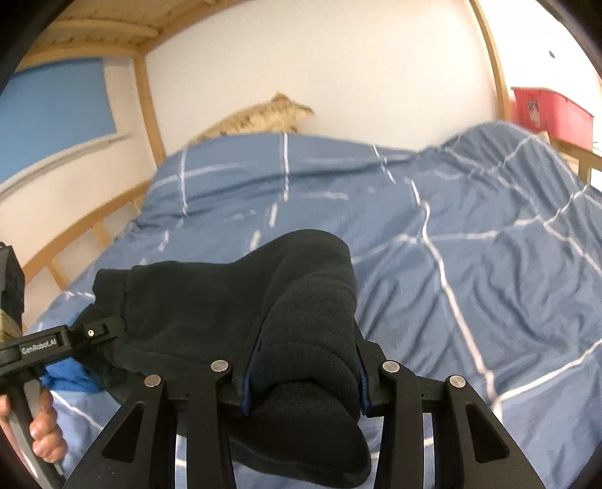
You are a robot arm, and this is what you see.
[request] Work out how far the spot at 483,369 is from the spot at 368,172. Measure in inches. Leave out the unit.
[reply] 26.0
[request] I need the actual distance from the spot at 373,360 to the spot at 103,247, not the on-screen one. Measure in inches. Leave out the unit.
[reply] 43.2
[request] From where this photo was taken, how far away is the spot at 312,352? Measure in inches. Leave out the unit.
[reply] 3.3
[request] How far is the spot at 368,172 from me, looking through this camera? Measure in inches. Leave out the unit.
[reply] 27.3
